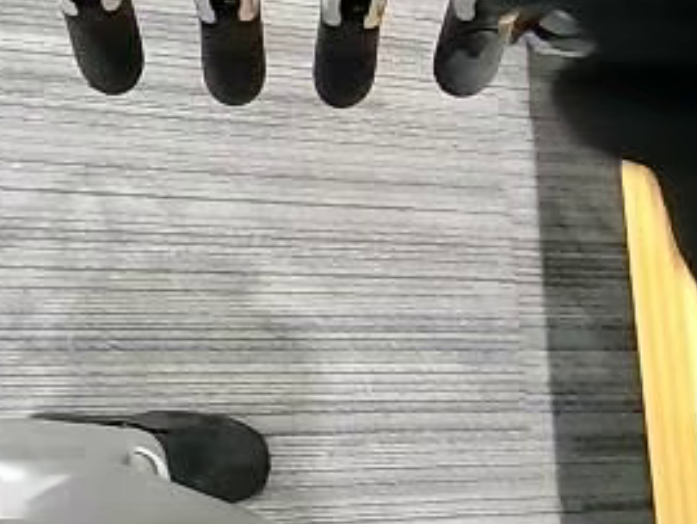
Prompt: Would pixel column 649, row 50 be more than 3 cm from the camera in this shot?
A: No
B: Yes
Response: B

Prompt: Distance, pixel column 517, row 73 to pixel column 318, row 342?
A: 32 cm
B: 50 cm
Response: A

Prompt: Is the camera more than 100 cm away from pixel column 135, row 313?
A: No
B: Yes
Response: A

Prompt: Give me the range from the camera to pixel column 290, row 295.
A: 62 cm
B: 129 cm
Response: A

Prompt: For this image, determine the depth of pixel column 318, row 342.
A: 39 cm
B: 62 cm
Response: B

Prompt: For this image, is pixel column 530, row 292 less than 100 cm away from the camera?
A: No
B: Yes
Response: B

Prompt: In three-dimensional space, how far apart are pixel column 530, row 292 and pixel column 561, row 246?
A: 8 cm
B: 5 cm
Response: B

